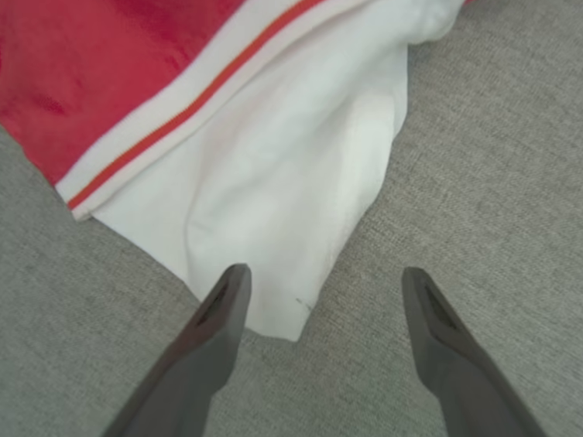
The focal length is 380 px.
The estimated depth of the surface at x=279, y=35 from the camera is 4in.
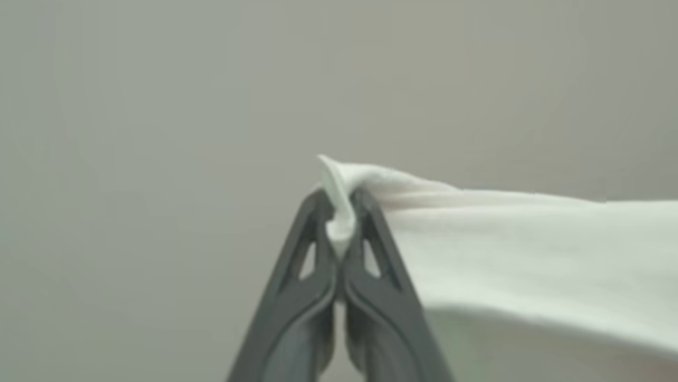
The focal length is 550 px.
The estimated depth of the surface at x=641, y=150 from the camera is 24in.
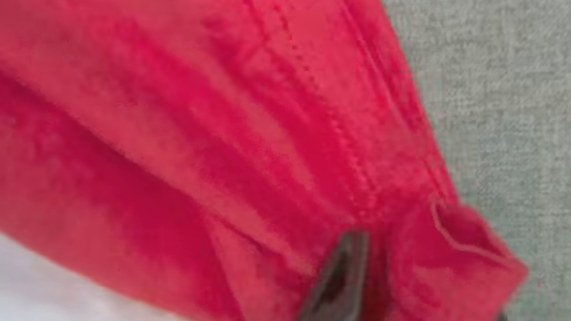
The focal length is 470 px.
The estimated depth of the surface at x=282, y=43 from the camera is 4in.
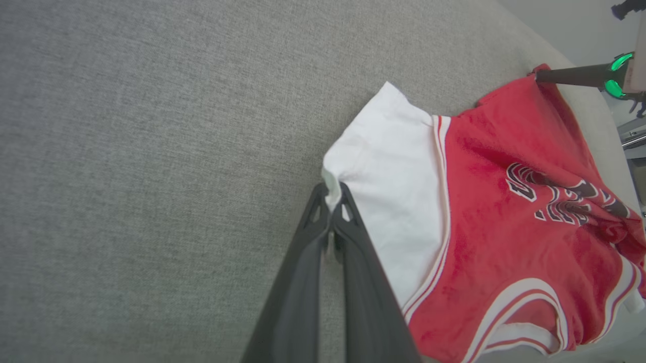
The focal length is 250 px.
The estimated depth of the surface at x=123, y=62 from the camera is 5in.
